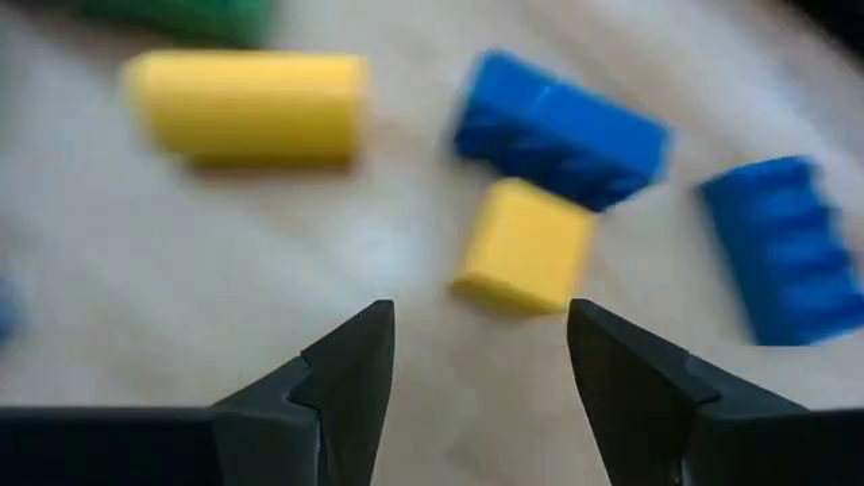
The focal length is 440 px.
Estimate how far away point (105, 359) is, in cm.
12.7
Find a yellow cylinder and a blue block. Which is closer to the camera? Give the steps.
Yellow cylinder: at (238, 107), depth ≈ 12.2 cm
Blue block: at (787, 255), depth ≈ 15.0 cm
Compare the depths: 12.2 < 15.0
Closer to the camera: yellow cylinder
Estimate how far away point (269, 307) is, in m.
0.138
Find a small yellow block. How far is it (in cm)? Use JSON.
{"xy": [523, 269], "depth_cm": 12.3}
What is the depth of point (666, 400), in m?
0.066
